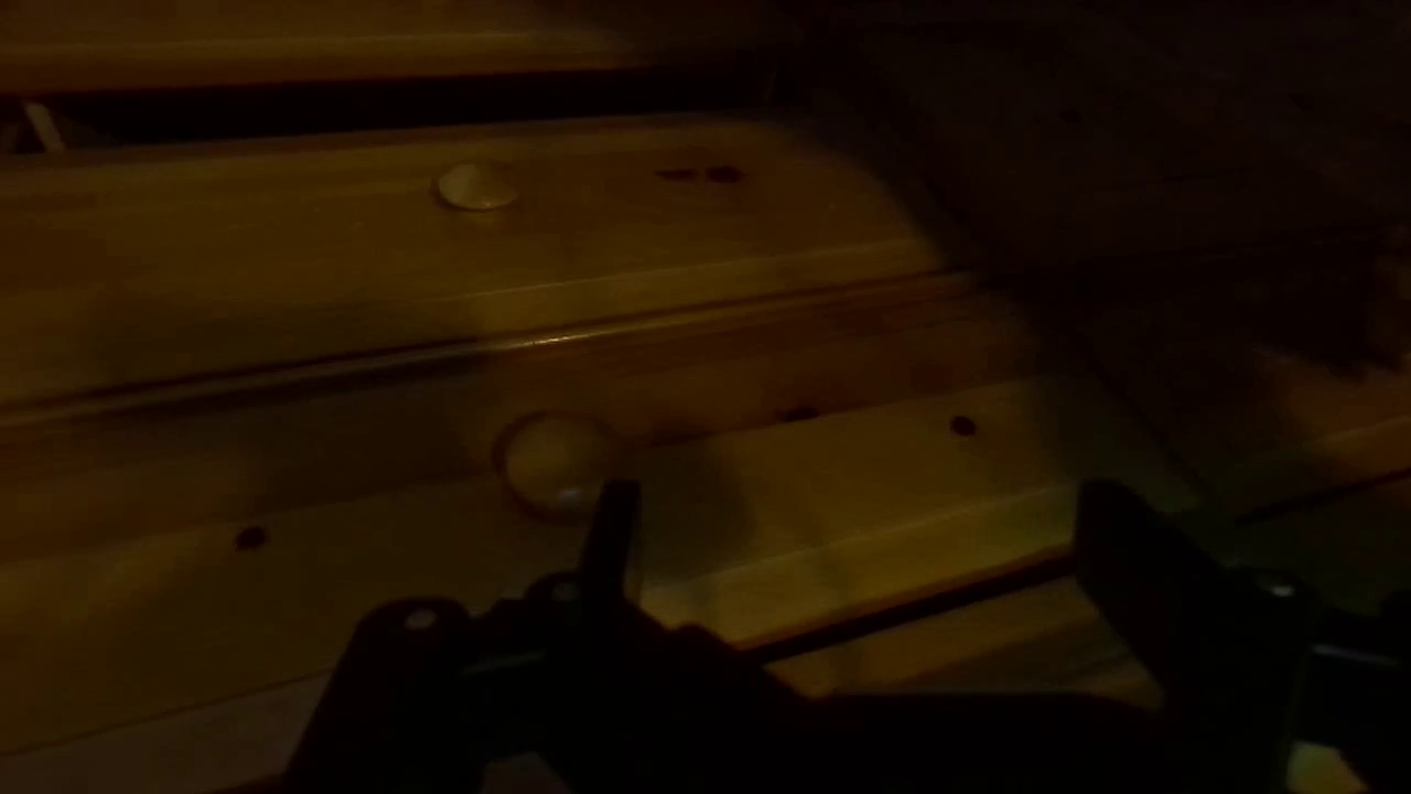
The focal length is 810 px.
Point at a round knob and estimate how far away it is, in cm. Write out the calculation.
Location: (476, 188)
Opposite edges: (437, 195), (510, 180)
Size in the image = sqrt((510 - 437)**2 + (195 - 180)**2) = 75 px
True size ~ 4.1 cm
Depth = focal length * true size / size in the image = 810 * 4.1 / 75 = 44.3 cm
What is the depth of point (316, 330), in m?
0.367
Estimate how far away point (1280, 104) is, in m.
0.670
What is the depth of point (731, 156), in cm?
51.5
